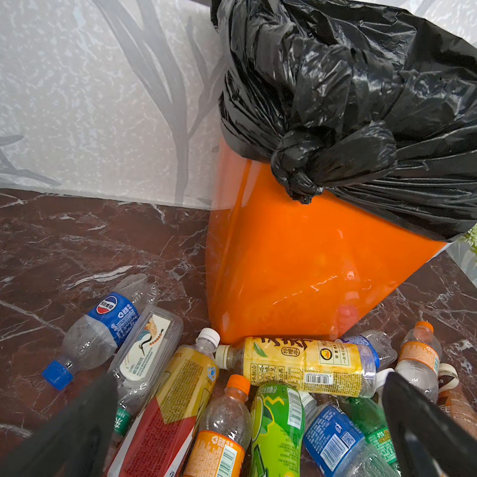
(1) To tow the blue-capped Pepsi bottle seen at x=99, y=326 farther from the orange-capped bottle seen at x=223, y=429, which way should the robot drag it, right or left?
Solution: left
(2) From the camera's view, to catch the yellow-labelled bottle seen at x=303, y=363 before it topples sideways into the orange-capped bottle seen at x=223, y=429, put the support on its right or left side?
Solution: left
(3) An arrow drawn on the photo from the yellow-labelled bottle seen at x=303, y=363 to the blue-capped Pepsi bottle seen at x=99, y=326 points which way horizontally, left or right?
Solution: left
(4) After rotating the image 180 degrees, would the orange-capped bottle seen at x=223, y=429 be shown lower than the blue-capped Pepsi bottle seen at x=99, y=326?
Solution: no
